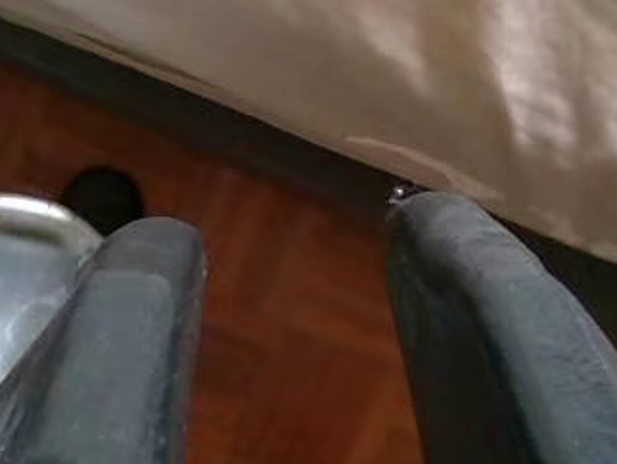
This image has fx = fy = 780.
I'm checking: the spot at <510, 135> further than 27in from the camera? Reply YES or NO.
NO

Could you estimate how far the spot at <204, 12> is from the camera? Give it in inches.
10.1in

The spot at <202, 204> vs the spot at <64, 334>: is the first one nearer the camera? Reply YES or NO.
NO

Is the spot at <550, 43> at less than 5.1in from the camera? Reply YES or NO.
NO

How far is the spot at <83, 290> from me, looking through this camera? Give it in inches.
2.8in

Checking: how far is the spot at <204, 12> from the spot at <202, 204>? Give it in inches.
16.6in

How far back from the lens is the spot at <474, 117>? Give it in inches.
10.6in

